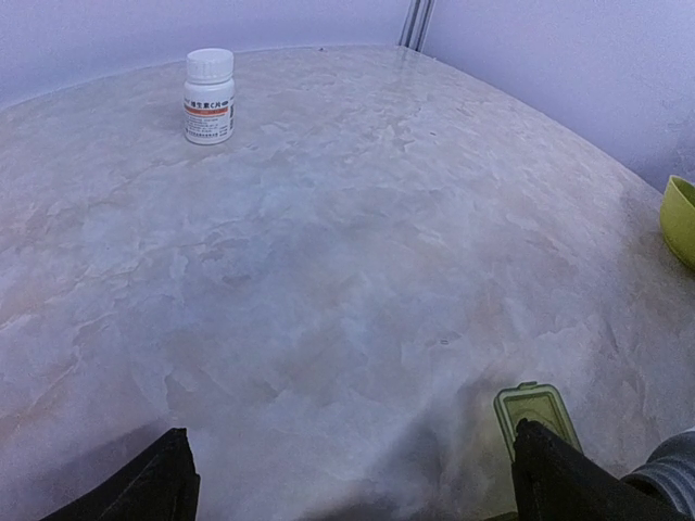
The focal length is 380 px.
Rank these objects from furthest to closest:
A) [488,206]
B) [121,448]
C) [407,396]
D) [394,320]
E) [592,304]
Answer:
[488,206]
[592,304]
[394,320]
[407,396]
[121,448]

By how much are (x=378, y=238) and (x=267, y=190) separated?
67 mm

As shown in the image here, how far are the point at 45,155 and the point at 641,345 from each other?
39.5cm

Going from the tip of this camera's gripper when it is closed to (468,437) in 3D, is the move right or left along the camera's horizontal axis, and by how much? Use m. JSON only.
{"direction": "right", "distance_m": 0.042}

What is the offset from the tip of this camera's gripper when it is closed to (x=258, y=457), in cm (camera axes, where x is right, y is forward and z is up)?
(-2.9, 1.3, -1.1)

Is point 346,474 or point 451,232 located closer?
point 346,474

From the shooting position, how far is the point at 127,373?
4.59 inches

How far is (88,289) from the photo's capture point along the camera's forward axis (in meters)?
0.137

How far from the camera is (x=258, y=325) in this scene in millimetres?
144

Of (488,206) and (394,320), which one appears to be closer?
(394,320)

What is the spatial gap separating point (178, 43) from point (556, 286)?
0.454 meters

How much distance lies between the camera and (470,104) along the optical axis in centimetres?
40.2

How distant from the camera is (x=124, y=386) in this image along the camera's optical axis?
113 mm

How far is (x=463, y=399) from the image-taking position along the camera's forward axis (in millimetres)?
136

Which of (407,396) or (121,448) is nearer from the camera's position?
(121,448)

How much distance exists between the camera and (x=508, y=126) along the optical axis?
1.233 feet

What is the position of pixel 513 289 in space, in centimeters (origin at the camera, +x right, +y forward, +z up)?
(8.5, 18.6, -1.5)

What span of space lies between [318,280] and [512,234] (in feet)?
0.424

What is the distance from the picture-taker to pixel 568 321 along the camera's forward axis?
17.6cm

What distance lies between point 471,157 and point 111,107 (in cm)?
29.8

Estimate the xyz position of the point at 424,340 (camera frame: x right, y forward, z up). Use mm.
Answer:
(31, 153, -32)

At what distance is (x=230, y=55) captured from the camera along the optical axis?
205mm

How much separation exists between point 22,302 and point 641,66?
0.682m

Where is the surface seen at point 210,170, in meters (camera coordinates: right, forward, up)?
(-0.081, 0.211, 0.053)

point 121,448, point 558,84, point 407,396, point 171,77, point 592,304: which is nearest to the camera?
point 121,448

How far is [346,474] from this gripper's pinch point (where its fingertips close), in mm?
22

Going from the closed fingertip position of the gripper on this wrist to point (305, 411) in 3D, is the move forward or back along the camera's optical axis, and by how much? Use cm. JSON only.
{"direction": "forward", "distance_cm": 2.8}
